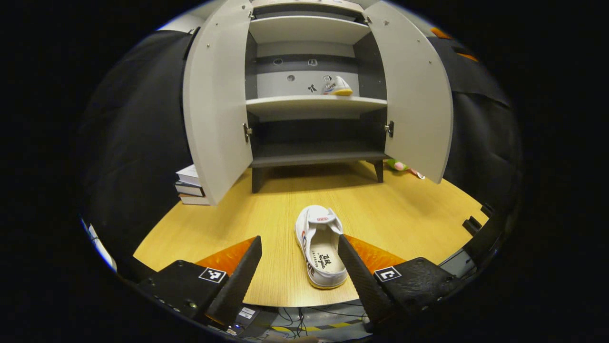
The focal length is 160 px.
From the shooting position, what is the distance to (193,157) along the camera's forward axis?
176mm

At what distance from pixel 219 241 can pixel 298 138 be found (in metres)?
0.56

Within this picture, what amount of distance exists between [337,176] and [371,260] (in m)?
0.50

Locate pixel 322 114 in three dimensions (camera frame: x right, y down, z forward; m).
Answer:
(0.083, -0.296, 0.616)

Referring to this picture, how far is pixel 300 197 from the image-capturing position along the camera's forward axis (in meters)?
0.46

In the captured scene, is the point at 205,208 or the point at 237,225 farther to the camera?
the point at 205,208

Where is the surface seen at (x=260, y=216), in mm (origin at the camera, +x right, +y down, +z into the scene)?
(-113, 128, 374)

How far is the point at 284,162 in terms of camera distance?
1.399ft

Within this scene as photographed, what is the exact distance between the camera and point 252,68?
16.98 inches

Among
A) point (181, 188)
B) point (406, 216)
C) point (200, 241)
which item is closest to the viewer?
point (200, 241)

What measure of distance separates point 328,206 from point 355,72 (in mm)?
647

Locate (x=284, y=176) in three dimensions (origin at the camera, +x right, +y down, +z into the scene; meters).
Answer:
(-0.076, 0.013, 0.598)

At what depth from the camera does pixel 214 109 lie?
0.682ft

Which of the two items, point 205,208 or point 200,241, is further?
point 205,208

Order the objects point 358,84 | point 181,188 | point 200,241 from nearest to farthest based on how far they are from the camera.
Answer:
point 200,241 → point 181,188 → point 358,84

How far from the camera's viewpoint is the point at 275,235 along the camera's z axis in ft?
1.02

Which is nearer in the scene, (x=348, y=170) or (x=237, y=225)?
(x=237, y=225)

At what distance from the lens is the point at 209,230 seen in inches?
12.07

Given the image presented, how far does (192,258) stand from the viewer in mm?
212

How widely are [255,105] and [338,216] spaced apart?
1.351ft

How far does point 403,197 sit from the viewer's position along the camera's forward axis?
0.41 m

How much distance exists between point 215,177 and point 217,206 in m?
0.24

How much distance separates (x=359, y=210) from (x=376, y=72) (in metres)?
0.54
